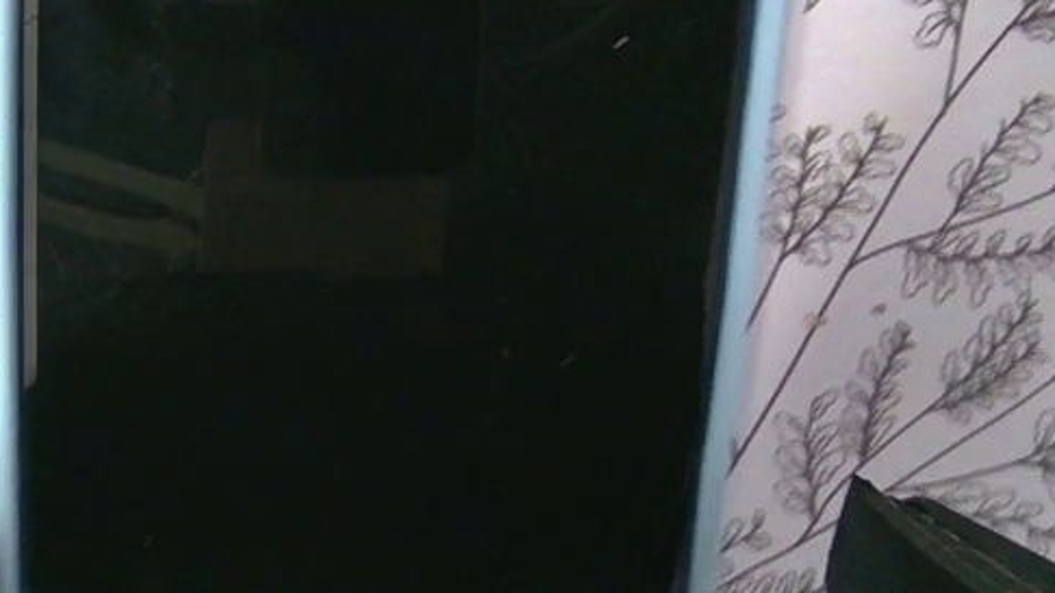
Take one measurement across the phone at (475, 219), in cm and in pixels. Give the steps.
Real size: about 8.0 cm
Endpoints: (34, 206), (755, 228)
Size in the image = sqrt((755 - 34)^2 + (228 - 206)^2) = 721 px
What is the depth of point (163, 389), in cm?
10.0
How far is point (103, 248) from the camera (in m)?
0.098
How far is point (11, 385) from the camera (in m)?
0.101
